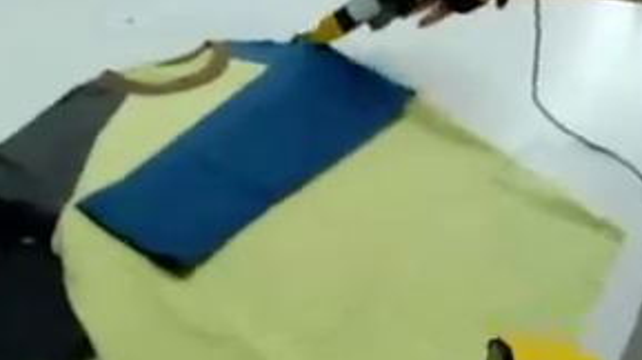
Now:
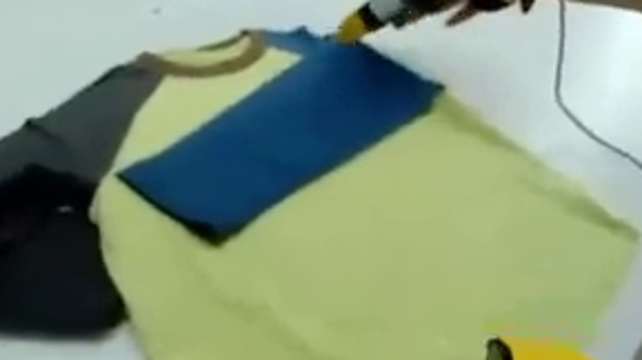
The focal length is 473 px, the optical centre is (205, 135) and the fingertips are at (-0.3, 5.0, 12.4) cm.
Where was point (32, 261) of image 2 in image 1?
out of view
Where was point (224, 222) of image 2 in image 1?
[189, 252]
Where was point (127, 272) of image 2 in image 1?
[91, 306]
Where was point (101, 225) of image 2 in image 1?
[63, 257]
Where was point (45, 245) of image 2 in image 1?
[8, 279]
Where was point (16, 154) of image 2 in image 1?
out of view
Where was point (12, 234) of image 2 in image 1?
out of view
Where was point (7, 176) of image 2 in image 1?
out of view
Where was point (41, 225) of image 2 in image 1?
[3, 258]
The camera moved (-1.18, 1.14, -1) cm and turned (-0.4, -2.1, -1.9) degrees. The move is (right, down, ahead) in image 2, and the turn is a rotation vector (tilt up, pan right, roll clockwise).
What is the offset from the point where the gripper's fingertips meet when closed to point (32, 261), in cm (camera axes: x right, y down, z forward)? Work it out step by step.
Same point in image 1: out of view, so can't triangulate
Depth ≈ 25.9 cm
Right of the camera ≈ -10.2 cm
Down from the camera ≈ 7.4 cm
From the fingertips = (right, down, depth) - fingertips = (-10.2, 7.4, 25.9) - (-0.3, 5.0, 12.4) = (-9.9, 2.4, 13.5) cm
Would closing now pinch that exact spot? no
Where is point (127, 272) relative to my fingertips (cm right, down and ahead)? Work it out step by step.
Same point in image 1: (91, 306)
Lens distortion: too large to triangulate
Depth ≈ 25.9 cm
Right of the camera ≈ -4.4 cm
Down from the camera ≈ 7.8 cm
From the fingertips = (right, down, depth) - fingertips = (-4.4, 7.8, 25.9) - (-0.3, 5.0, 12.4) = (-4.1, 2.8, 13.5) cm
Would closing now pinch that exact spot? no
